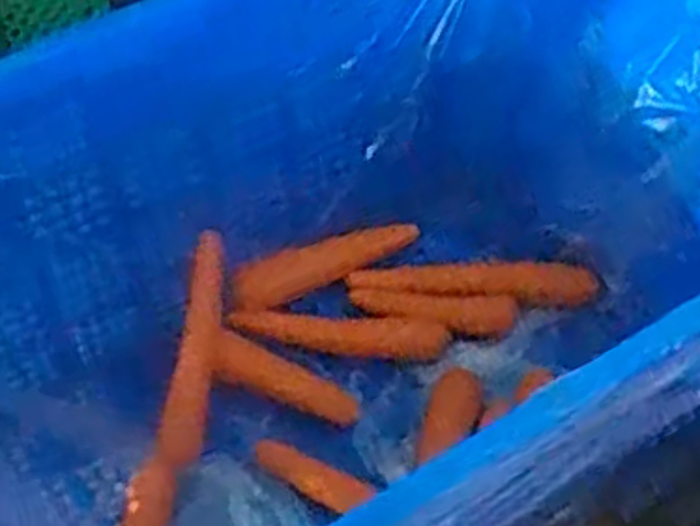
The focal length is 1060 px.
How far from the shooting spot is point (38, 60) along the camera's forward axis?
64.7 cm

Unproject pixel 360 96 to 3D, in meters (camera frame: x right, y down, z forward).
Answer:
(0.007, -0.126, 0.808)

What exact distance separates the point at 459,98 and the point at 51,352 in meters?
0.374

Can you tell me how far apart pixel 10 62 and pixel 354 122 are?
28.1 cm

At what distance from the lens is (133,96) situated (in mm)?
701

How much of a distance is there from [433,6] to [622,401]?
38.0 centimetres

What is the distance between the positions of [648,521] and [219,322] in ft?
1.126

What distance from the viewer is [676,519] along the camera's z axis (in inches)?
27.40

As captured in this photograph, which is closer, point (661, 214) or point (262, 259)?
point (661, 214)

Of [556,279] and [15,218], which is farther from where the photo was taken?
[556,279]

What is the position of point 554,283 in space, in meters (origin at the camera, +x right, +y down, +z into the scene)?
(0.158, 0.016, 0.841)

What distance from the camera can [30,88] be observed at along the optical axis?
65.5 centimetres

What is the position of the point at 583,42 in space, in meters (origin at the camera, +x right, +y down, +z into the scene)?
(0.158, -0.151, 0.744)

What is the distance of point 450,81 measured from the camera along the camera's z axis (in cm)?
82.4

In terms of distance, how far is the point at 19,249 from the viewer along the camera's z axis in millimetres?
727

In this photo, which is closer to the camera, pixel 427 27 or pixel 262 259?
pixel 427 27

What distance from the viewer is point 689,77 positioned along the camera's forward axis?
2.191 feet

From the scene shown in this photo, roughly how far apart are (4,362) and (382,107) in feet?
1.144

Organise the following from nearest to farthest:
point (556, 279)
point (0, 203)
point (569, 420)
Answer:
point (569, 420)
point (0, 203)
point (556, 279)

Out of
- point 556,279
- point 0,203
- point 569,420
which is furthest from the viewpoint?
point 556,279

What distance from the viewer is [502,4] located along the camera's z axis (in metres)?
0.779

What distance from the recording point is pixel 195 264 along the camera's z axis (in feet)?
2.736

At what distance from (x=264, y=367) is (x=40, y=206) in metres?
0.223
